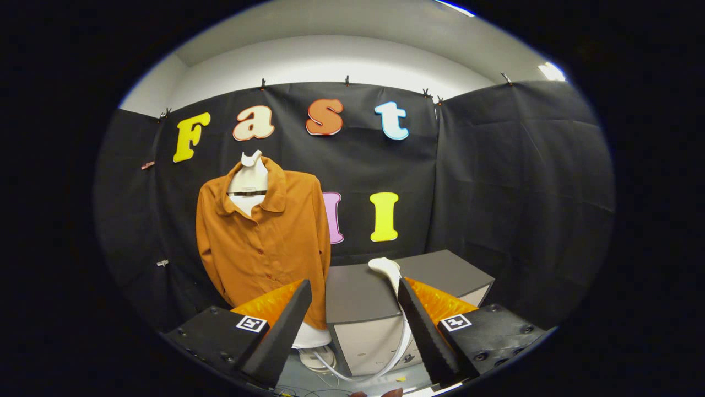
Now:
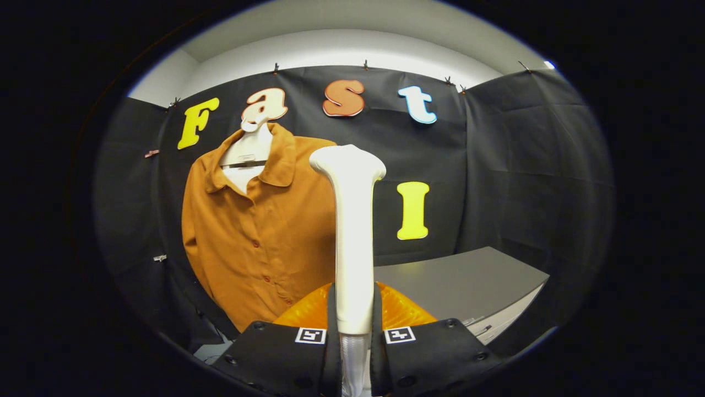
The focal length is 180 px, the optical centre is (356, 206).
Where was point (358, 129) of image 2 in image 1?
[337, 146]
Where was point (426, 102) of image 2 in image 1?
[400, 118]
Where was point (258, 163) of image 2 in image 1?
[258, 192]
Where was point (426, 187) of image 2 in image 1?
[396, 197]
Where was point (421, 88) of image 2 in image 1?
[397, 103]
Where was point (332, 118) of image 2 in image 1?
[314, 136]
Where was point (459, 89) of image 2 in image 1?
[436, 100]
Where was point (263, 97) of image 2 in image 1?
[252, 114]
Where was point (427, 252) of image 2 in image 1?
[399, 251]
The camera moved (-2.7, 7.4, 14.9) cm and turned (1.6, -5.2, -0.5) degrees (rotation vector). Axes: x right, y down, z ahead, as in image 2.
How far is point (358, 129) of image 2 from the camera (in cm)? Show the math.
Match in image 1: (337, 146)
Lens distortion: too large to triangulate
Depth by eye ≈ 76.9 cm
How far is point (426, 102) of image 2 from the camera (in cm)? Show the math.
Match in image 1: (400, 118)
Lens distortion: too large to triangulate
Depth by eye ≈ 78.2 cm
